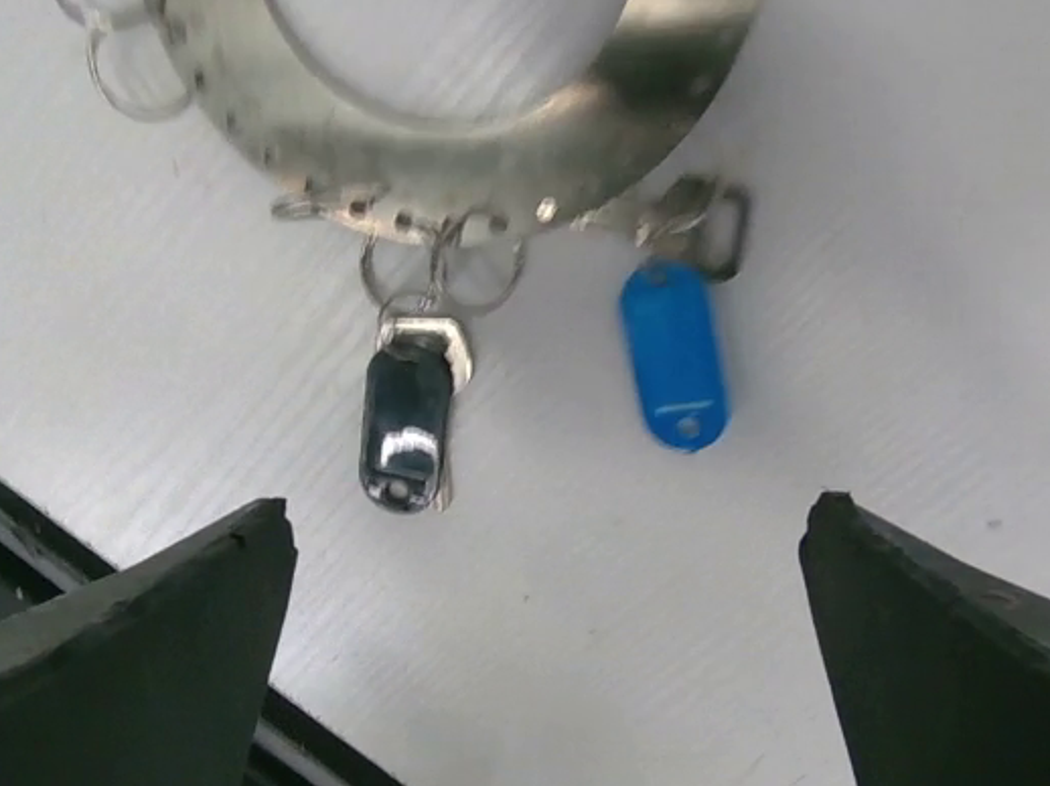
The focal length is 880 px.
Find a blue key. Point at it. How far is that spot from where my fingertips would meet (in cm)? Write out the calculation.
Where the fingertips would meet: pixel (547, 513), depth ≈ 14.9 cm
Blue key: pixel (663, 304), depth ≈ 20.9 cm
Ahead = object depth − fingertip depth = 20.9 − 14.9 = 6.0 cm
Right of the fingertips ≈ 2.7 cm
Down from the fingertips ≈ -4.3 cm
Total distance = √(ahead² + right² + down²) = √(6.0² + 2.7² + (-4.3)²) = 7.9 cm
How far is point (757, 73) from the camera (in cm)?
19.8
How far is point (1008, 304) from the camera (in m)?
0.213
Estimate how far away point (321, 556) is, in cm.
24.9
